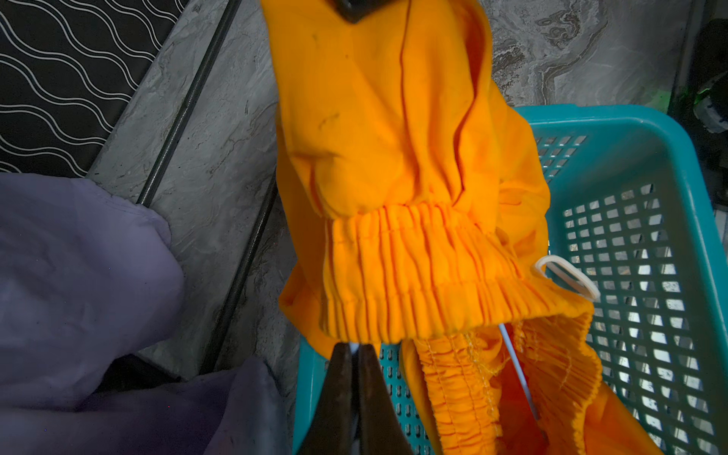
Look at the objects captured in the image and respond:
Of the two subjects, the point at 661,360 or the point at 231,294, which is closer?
the point at 661,360

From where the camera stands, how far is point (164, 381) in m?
0.29

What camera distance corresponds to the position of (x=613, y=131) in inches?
7.25

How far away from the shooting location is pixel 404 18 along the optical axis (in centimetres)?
9.2

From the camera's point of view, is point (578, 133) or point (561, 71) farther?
point (561, 71)

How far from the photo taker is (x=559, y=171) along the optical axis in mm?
232

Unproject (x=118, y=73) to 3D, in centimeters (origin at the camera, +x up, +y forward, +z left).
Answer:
(21.7, 41.1, 39.1)

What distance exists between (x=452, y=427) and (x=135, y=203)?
45.6cm

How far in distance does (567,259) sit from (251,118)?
420 millimetres

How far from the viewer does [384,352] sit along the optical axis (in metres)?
0.26

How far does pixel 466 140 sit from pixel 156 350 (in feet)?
1.32

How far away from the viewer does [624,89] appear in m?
0.29

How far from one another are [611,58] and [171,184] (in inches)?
22.93

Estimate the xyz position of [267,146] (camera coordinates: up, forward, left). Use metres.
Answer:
(0.090, 0.350, 0.126)

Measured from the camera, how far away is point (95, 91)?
0.40 metres

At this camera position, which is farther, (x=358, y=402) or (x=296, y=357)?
(x=296, y=357)

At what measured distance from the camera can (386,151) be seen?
9.1cm
